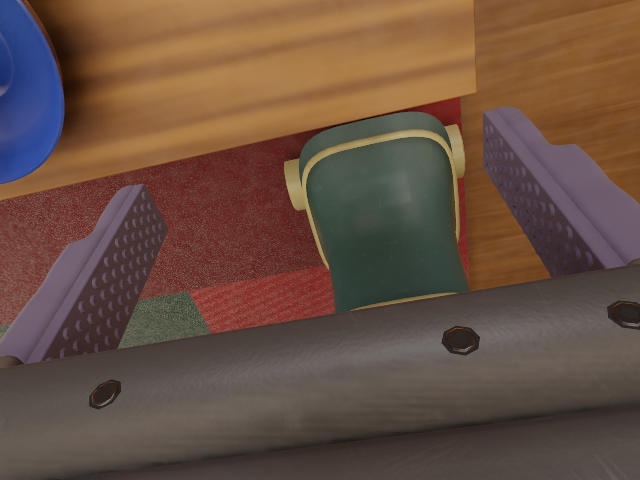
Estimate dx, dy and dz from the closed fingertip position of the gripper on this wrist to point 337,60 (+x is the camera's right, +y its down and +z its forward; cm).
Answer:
(1.8, -14.1, 26.1)

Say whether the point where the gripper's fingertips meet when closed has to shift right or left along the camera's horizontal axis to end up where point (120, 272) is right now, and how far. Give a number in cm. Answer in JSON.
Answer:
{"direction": "left", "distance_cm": 5.4}

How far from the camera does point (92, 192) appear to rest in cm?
132.5

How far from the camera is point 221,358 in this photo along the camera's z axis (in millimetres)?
66

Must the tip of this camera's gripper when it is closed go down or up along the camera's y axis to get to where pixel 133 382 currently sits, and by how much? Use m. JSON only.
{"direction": "down", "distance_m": 0.042}

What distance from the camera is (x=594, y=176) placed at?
0.101 meters

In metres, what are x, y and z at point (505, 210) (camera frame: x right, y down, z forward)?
(0.572, -0.091, 1.401)

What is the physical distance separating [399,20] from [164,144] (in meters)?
0.254

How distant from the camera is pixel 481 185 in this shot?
1.346 metres

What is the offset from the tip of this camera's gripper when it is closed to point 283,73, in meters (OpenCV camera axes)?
(-0.031, -0.132, 0.268)

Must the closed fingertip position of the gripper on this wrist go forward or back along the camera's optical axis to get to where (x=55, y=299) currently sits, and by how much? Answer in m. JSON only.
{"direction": "back", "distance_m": 0.043}

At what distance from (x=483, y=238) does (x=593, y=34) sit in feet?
2.064

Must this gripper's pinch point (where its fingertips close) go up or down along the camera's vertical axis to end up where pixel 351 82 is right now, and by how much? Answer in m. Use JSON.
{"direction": "up", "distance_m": 0.125}

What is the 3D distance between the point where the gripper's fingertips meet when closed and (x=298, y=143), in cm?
111.3

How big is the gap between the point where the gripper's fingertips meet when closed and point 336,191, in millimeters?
841

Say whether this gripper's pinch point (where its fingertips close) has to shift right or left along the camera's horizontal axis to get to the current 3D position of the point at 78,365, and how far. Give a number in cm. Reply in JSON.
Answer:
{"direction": "left", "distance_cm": 3.5}

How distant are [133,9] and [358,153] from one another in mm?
638

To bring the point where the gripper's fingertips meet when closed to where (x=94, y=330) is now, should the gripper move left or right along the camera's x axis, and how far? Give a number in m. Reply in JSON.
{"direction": "left", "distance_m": 0.054}

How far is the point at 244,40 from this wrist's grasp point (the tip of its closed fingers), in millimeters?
301

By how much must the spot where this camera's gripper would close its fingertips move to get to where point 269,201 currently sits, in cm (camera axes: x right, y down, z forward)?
(-14.8, -9.3, 119.7)
